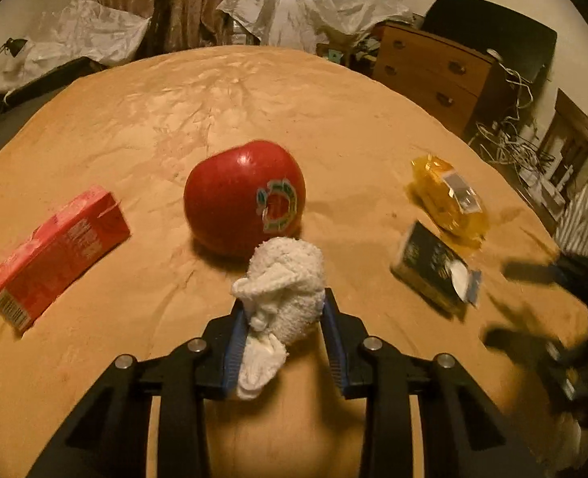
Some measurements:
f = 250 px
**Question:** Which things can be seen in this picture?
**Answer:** A red apple, a crumpled white cloth or tissue, a red box, a dark box, a yellow packet, a table, a wooden drawer unit, white cables and black gripper fingers.

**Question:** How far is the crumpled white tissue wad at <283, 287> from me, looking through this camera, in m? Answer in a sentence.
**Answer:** The estimated depth of the crumpled white tissue wad at <283, 287> from the camera is 0.10 meters.

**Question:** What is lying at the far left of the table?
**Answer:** A red box

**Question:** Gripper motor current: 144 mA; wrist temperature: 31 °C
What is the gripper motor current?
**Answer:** 144 mA

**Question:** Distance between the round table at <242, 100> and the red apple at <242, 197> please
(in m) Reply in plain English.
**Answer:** Straight-line distance, the round table at <242, 100> to the red apple at <242, 197>: 0.32 meters.

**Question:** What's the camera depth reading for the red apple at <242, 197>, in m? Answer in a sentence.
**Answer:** The distance between the lens and the red apple at <242, 197> is 0.12 meters.

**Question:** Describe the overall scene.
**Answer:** A black gripper reaches over a tan-covered table with a rounded edge, holding or closing around something white and crumpled. Several small items are spread across the tabletop. Behind it are a wooden drawer unit, tangled white cables and some pale plastic sheeting or bags.

